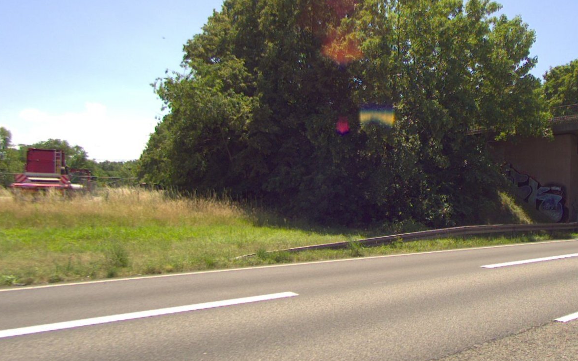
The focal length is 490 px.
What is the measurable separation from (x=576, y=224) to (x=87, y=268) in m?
24.6

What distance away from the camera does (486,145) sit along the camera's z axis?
30003 millimetres

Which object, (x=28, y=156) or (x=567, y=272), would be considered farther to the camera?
(x=28, y=156)

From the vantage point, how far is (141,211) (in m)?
20.0

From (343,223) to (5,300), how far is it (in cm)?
1751

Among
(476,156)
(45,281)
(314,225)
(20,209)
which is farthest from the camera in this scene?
(476,156)

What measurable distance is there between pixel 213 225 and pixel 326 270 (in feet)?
31.4

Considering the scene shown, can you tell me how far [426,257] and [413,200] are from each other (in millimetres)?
11998

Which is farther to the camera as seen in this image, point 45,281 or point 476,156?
point 476,156

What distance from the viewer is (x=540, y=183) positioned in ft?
99.3

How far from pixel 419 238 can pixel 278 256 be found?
21.7 feet

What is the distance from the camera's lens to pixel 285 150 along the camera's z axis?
26465 millimetres

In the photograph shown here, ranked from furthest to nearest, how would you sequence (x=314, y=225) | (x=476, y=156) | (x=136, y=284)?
1. (x=476, y=156)
2. (x=314, y=225)
3. (x=136, y=284)

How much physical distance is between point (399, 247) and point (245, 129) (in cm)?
1538

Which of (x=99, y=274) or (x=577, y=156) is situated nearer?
(x=99, y=274)

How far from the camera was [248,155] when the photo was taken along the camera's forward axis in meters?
27.4

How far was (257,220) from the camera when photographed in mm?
22307

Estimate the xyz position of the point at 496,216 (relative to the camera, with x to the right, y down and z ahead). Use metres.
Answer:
(12.00, 1.98, 26.95)

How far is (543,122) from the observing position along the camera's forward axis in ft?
87.5

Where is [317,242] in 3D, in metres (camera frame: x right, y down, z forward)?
(1.02, 2.12, 17.06)

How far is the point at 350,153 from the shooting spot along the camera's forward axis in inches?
948

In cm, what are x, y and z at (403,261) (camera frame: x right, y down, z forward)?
(298, 204, 1232)

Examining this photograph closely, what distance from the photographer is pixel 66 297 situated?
7.96 m
